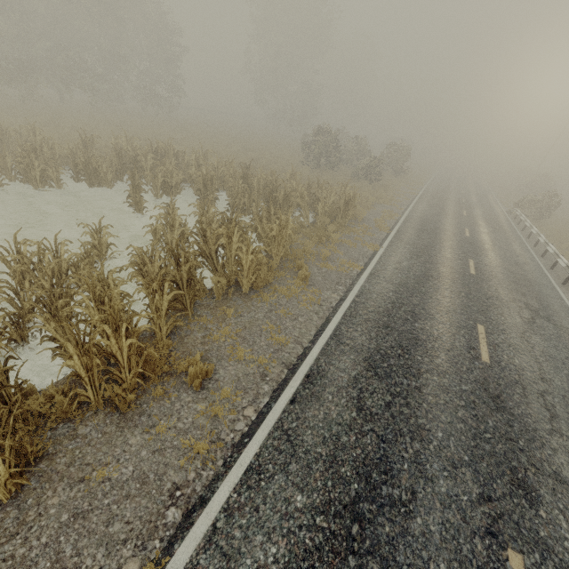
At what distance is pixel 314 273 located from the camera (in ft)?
31.8

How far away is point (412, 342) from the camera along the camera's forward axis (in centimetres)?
710

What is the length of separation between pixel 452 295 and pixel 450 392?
4.74 meters

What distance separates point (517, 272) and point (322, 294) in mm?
10309

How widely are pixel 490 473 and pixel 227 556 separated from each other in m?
4.19

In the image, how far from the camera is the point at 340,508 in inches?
151

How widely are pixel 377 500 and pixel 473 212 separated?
24.1 meters

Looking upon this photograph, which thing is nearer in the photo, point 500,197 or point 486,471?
point 486,471

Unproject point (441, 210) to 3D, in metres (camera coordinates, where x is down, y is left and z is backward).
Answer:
(-5.43, -11.47, -20.80)

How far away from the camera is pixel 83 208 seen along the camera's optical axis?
12000mm

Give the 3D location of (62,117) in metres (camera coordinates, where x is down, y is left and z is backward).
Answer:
(-14.09, 18.75, -24.05)

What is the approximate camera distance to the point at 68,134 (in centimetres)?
1811

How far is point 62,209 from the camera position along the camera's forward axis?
11625 mm

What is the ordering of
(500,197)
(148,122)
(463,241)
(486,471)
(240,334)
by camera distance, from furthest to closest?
(500,197)
(148,122)
(463,241)
(240,334)
(486,471)

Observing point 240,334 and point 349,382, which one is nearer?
point 349,382

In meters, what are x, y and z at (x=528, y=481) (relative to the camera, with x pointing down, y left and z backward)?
(3.18, -3.94, -4.60)

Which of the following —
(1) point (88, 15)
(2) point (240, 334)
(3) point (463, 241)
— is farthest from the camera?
(1) point (88, 15)

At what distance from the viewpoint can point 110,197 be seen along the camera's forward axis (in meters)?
13.2

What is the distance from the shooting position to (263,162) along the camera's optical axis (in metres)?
23.7

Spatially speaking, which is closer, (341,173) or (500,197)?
(341,173)

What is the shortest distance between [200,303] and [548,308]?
39.8 ft

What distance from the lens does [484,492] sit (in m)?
4.31
